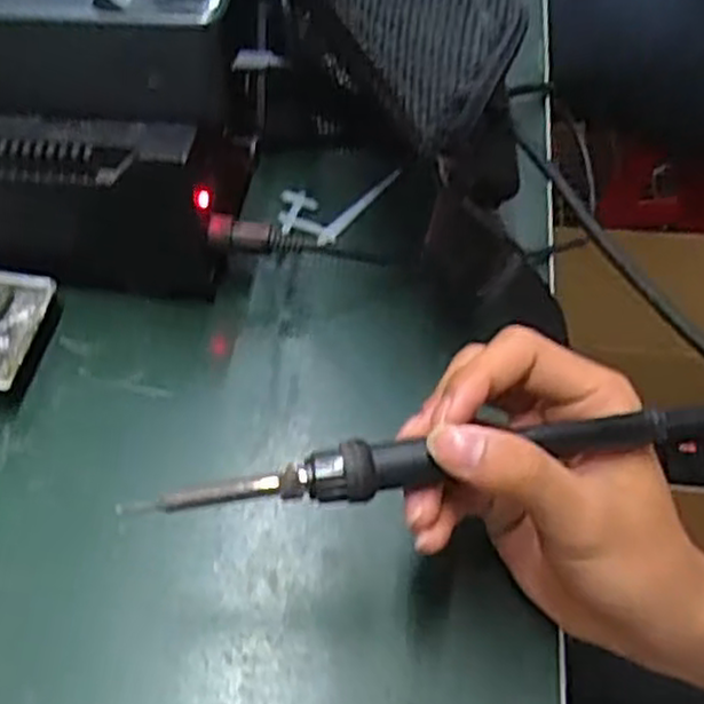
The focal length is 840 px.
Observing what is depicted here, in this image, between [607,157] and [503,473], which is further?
[607,157]

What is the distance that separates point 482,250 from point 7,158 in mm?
219

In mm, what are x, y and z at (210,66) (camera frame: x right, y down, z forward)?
(-62, -121, 369)

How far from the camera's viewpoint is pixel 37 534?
0.35 meters

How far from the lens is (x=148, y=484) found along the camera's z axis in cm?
37.1

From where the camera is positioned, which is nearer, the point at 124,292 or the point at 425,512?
the point at 425,512

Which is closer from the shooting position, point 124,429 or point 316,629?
point 316,629

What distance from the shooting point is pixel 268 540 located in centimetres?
35.5

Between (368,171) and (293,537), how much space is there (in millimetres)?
269

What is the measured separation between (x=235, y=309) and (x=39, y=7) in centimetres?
16.3

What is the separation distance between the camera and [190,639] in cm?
32.6

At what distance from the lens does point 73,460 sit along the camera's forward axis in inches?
14.71

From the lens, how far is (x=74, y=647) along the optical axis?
1.050 ft

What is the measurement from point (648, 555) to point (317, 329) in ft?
0.63

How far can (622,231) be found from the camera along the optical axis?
0.95 metres

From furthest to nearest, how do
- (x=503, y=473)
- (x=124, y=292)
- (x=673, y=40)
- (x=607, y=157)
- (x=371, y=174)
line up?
(x=607, y=157), (x=673, y=40), (x=371, y=174), (x=124, y=292), (x=503, y=473)

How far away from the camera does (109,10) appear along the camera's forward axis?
34.8cm

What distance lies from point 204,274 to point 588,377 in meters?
0.21

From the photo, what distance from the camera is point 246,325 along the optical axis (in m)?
0.43

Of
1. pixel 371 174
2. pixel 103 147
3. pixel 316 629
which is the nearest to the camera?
pixel 316 629

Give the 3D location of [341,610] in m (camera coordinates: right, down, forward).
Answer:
(-0.005, 0.107, 0.340)

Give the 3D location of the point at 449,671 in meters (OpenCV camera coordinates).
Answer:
(0.038, 0.127, 0.328)

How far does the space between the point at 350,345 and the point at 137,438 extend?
114 mm
